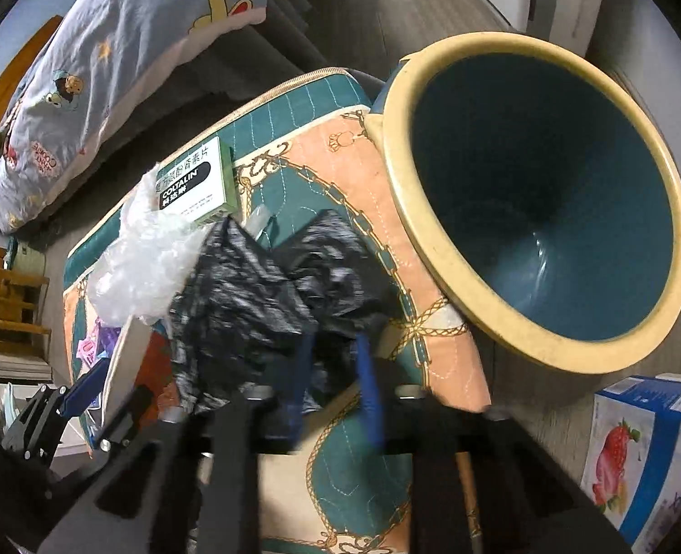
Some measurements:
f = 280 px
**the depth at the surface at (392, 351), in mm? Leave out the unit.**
151

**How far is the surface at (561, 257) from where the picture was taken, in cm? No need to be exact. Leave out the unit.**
29

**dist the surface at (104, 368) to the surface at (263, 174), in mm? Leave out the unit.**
190

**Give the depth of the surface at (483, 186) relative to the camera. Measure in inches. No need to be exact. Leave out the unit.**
13

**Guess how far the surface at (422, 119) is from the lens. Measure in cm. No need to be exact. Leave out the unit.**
16

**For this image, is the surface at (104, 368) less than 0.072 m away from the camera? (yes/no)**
No

